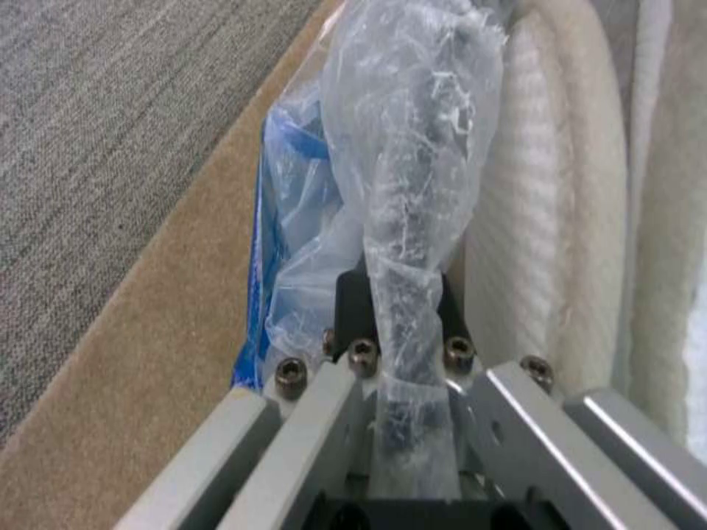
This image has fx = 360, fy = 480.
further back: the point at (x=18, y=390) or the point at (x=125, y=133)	point at (x=125, y=133)
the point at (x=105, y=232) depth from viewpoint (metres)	0.379
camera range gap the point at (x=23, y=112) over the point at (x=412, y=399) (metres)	0.314
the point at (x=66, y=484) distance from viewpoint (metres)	0.294
